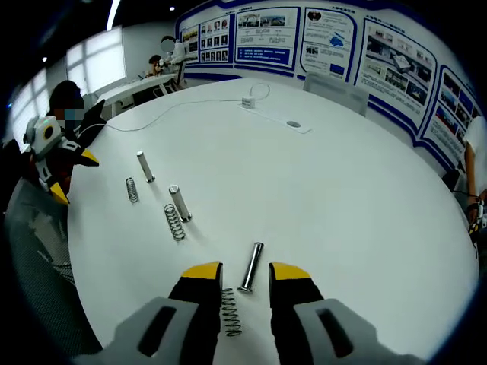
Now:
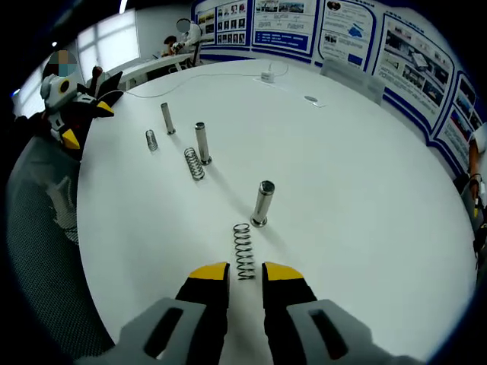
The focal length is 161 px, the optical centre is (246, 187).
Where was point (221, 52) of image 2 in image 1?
[205, 70]
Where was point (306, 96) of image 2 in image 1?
[288, 122]
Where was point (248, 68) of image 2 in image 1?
[229, 92]
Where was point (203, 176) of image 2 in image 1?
[184, 235]
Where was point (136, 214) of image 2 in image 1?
[127, 271]
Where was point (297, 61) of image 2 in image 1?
[279, 75]
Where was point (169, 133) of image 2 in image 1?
[148, 181]
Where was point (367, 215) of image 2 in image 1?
[351, 256]
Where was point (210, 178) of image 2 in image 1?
[191, 235]
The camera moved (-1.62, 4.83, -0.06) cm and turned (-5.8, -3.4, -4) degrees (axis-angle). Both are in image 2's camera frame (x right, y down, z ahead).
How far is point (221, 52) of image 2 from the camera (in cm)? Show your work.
Match in image 1: (205, 70)
Lens distortion: too large to triangulate
Depth ~ 256.9 cm
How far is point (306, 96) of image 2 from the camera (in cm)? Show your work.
Match in image 1: (288, 122)
Lens distortion: too large to triangulate
Depth ~ 39.6 cm
